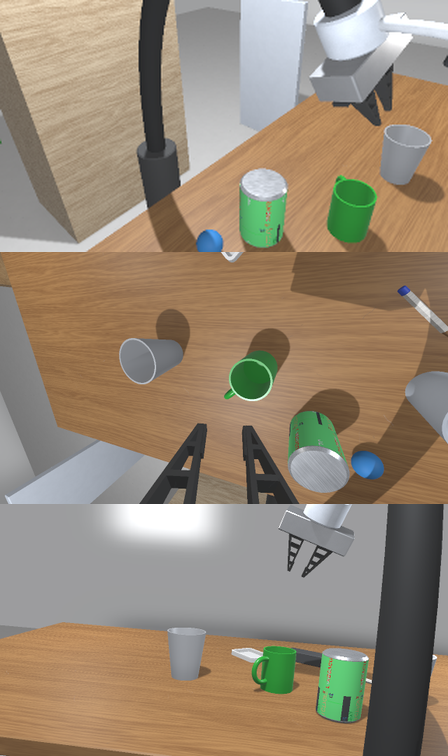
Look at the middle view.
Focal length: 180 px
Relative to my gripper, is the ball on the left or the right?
Right.

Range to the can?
0.230 m.

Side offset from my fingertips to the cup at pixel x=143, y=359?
Left by 0.173 m.

